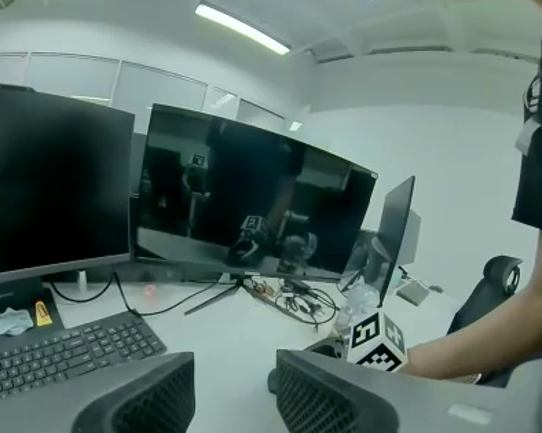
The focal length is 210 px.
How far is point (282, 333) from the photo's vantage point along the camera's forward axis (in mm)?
478

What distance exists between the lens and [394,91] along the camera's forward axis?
8.324 feet

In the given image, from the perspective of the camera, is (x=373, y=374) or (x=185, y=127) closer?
(x=373, y=374)

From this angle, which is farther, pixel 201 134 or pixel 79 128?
pixel 201 134

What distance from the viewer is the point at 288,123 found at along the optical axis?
3569 millimetres

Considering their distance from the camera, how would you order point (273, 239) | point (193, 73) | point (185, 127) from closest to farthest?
1. point (185, 127)
2. point (273, 239)
3. point (193, 73)

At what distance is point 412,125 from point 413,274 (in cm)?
177.7

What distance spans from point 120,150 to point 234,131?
246 mm

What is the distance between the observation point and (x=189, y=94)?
8.421 feet

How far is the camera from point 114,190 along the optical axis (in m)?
0.352

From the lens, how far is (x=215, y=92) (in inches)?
108.91

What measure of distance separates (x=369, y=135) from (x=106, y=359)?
3.301 metres

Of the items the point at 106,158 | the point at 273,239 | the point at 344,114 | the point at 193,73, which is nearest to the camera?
the point at 106,158

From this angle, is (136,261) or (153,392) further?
(136,261)

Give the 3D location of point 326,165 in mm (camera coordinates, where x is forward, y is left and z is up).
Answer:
(547, -146, 134)

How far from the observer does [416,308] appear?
86.6 centimetres

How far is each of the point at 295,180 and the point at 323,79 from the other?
382.6 cm

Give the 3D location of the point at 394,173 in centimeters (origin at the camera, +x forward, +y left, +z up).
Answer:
(246.6, -152.3, 55.3)

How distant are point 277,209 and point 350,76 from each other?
3.611 metres

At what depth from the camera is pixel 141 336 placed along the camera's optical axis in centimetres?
30.4

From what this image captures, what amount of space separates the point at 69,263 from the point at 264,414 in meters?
0.446

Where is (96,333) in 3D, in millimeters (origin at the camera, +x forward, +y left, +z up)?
(258, 315, -207)

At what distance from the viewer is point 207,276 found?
2.025ft
